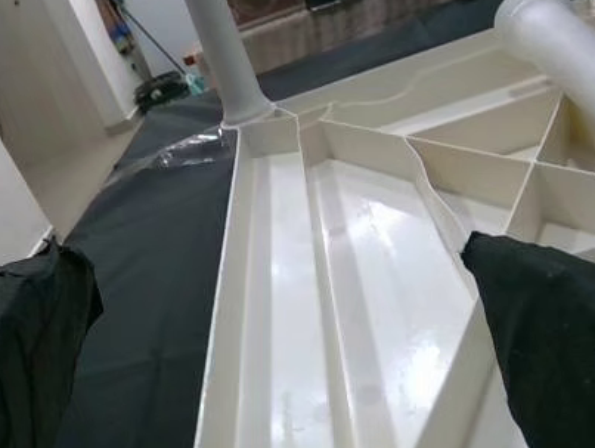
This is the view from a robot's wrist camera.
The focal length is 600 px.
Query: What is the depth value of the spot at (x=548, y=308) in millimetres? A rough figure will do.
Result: 84
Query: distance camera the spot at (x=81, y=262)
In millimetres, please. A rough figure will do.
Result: 95
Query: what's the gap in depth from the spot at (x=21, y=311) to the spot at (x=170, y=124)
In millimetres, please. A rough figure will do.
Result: 664
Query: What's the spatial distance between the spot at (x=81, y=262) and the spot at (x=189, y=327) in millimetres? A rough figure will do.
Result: 261
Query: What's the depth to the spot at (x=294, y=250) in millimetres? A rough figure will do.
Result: 365
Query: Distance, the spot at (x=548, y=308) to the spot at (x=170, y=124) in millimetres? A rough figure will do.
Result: 694
